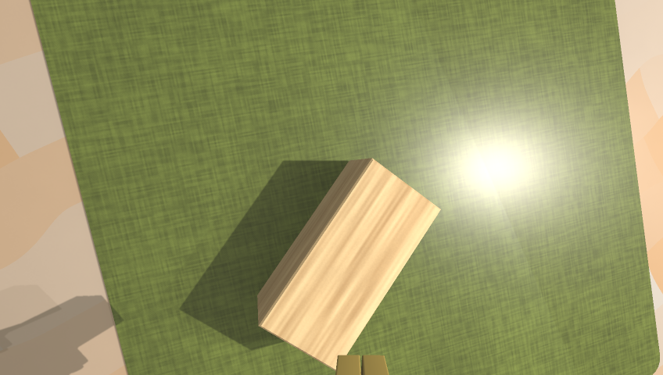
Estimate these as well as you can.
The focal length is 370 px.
Q: What's the z-distance of the point at (275, 192) from the camera, in centimetres?
A: 20.9 cm
Q: How far is the block @ (344, 261) from me, looking through this camera, in centimetres?
A: 17.4 cm
Q: the point at (47, 174) or the point at (600, 246) nearer to camera
A: the point at (47, 174)
